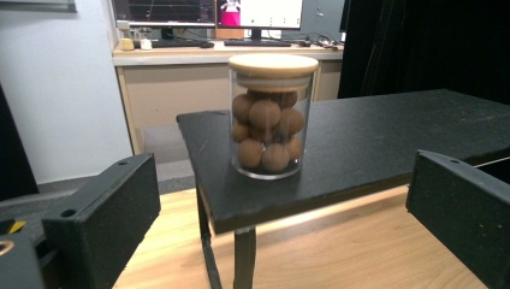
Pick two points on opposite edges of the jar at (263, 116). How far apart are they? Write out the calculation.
True span ~ 6.2 cm
Edge pixels: (230, 116), (307, 116)
Apparent span = 307 - 230 = 77 px
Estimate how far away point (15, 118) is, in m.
1.235
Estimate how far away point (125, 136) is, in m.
1.470
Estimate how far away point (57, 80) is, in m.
1.232
